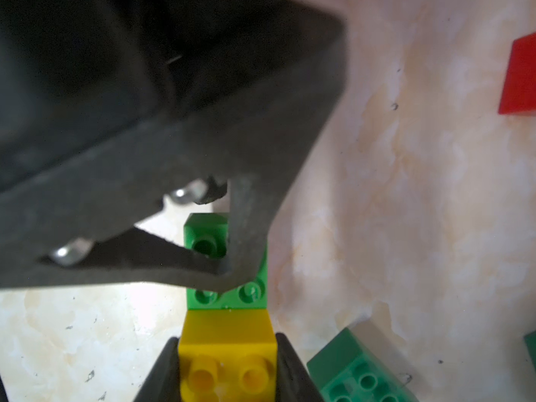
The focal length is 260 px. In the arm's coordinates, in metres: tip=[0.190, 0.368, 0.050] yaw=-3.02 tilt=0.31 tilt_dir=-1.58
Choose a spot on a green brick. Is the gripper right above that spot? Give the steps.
Green brick: at (360, 389)
Going straight down, the gripper lands at: (231, 353)
Error right in the image ~ 0.066 m
Error up in the image ~ -0.038 m
Image right, in the arm's axes = (cos(yaw), sin(yaw)) = (cos(-3.02), sin(-3.02)) = (-0.993, -0.121)
Image up, in the arm's axes = (-sin(yaw), cos(yaw)) = (0.121, -0.993)
Move = error right * image right + error up * image up = 0.066 * (-0.993, -0.121) + (-0.038) * (0.121, -0.993) = (-0.070, 0.030) m
Target = tip + move = (0.190, 0.368) + (-0.070, 0.030) = (0.120, 0.398) m
Length of the move = sqrt((-0.070)**2 + 0.030**2) = 0.076 m
Lined up (within 0.02 m)? 0.076 >= 0.02, so no
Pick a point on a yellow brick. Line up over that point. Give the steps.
Yellow brick: at (228, 348)
Going straight down, the gripper lands at: (231, 353)
Error right in the image ~ -0.002 m
Error up in the image ~ 0.011 m
Image right, in the arm's axes = (cos(yaw), sin(yaw)) = (cos(-3.02), sin(-3.02)) = (-0.993, -0.121)
Image up, in the arm's axes = (-sin(yaw), cos(yaw)) = (0.121, -0.993)
Move = error right * image right + error up * image up = -0.002 * (-0.993, -0.121) + 0.011 * (0.121, -0.993) = (0.003, -0.011) m
Target = tip + move = (0.190, 0.368) + (0.003, -0.011) = (0.193, 0.357) m
Length of the move = sqrt(0.003**2 + (-0.011)**2) = 0.011 m
Lined up before moving (within 0.02 m)? 0.011 < 0.02, so yes
